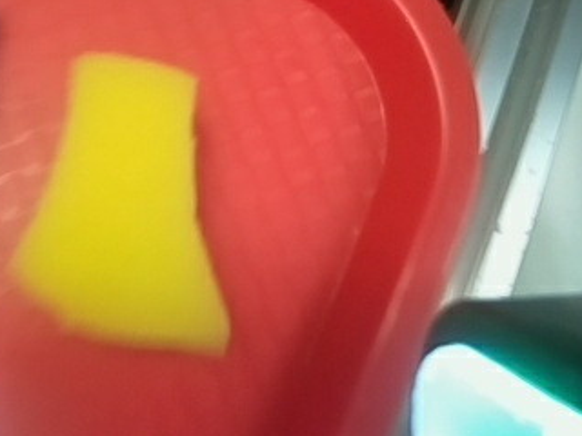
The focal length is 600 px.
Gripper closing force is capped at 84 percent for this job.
**Are the camera and the sponge seen at (122, 202) separated by more than 300 millimetres? Write 1 for yes and 0 for no.**
0

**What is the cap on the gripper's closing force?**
The gripper's closing force is capped at 84 percent.

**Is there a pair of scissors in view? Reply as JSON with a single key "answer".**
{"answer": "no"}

**Which of the surface at (102, 233) or the surface at (422, 133) is the shorter distance from the camera?**
The surface at (102, 233)

**Need depth of the surface at (415, 320) from the camera.**
Roughly 139 millimetres

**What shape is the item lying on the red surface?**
Flared, narrow at one end

**Need depth of the surface at (413, 220) from the camera.**
Roughly 144 millimetres

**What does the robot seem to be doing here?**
Probably picking up or placing an item

